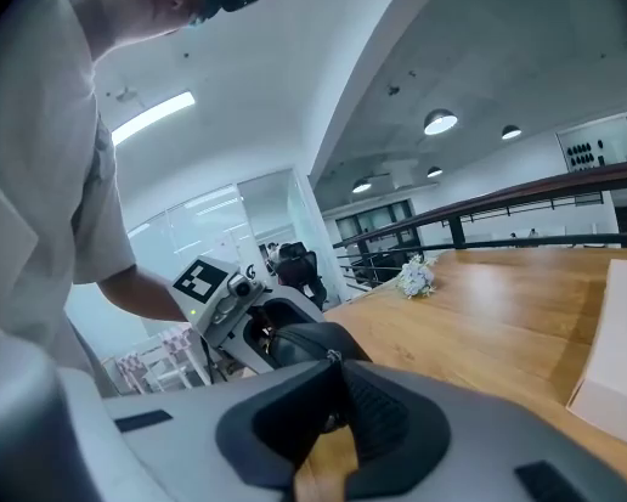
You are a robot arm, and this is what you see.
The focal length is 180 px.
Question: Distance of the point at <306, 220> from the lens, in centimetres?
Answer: 291.0cm

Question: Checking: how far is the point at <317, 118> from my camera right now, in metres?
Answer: 1.897m

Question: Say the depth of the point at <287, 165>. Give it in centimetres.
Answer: 273.3cm

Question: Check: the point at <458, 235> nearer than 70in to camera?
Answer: yes

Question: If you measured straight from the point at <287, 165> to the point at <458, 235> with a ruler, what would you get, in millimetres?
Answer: 2564mm

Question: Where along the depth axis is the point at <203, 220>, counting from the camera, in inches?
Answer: 101.0in

